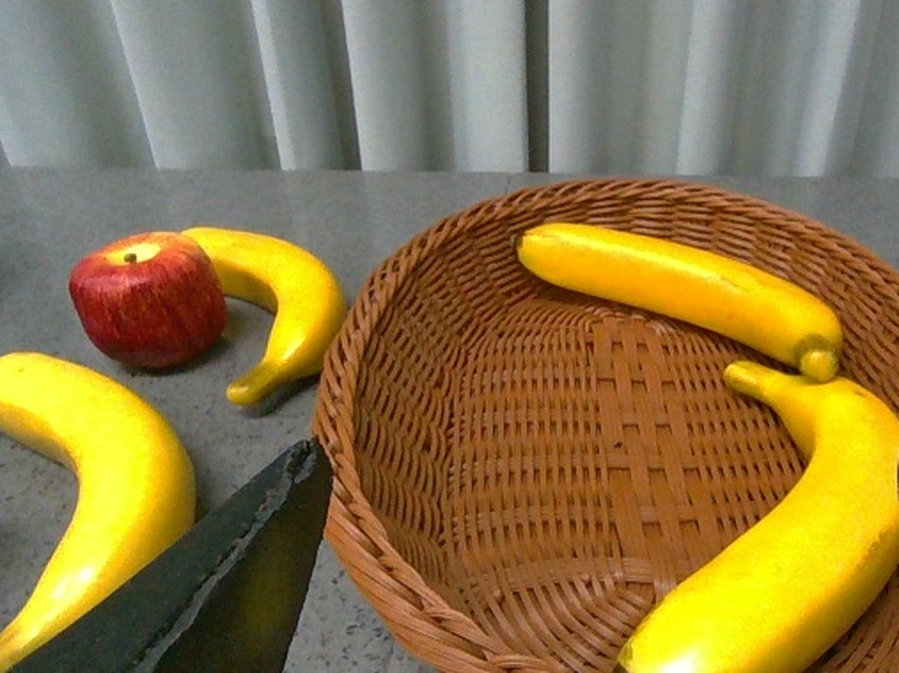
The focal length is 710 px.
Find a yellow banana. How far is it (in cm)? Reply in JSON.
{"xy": [754, 617], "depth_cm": 19.6}
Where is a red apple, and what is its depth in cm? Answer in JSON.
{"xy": [148, 298], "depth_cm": 34.9}
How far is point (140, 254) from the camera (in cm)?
36.0
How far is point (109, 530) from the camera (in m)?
0.23
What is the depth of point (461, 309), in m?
0.38
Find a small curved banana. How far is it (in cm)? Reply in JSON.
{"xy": [265, 271], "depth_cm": 40.4}
